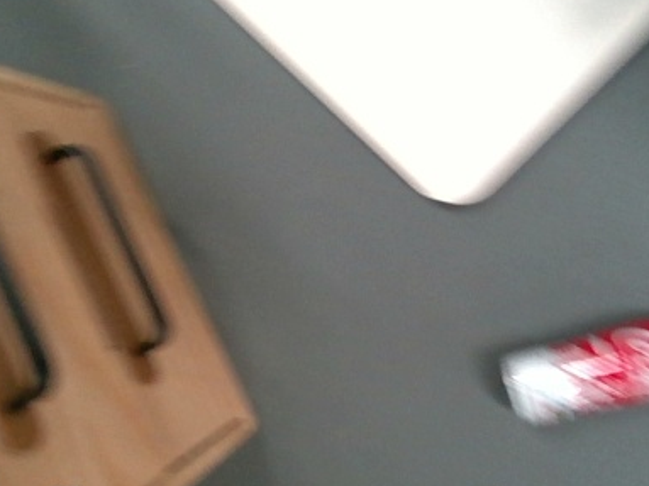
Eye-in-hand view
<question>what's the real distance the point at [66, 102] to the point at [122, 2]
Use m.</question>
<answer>about 0.116 meters</answer>
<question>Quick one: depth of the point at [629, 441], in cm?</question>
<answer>about 50.7 centimeters</answer>
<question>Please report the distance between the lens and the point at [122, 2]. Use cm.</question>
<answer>about 59.5 centimeters</answer>
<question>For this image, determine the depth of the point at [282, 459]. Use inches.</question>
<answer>about 23.0 inches</answer>
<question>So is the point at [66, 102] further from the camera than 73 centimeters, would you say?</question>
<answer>no</answer>
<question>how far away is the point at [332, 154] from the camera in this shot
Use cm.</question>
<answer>about 55.5 centimeters</answer>
